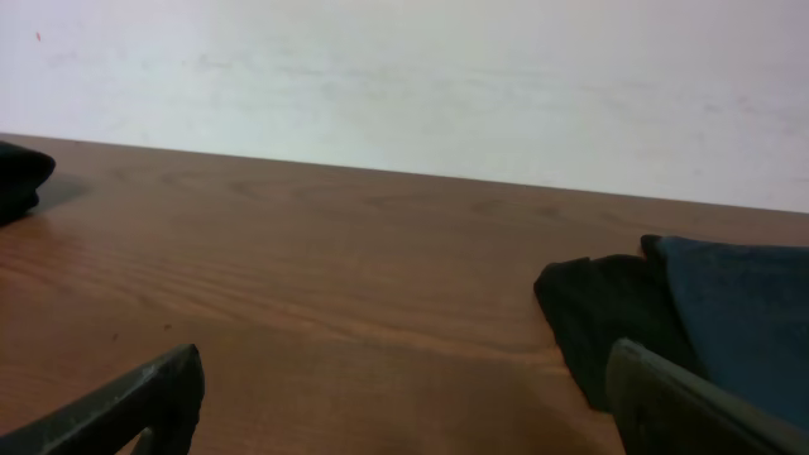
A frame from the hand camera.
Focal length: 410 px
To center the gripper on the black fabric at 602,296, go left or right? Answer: Right.
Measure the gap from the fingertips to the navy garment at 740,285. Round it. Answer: Approximately 40cm.
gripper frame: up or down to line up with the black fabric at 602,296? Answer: Down.
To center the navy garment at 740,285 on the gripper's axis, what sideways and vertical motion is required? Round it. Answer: Right by 30cm; down by 12cm.
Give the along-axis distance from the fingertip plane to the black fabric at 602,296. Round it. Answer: Approximately 22cm.
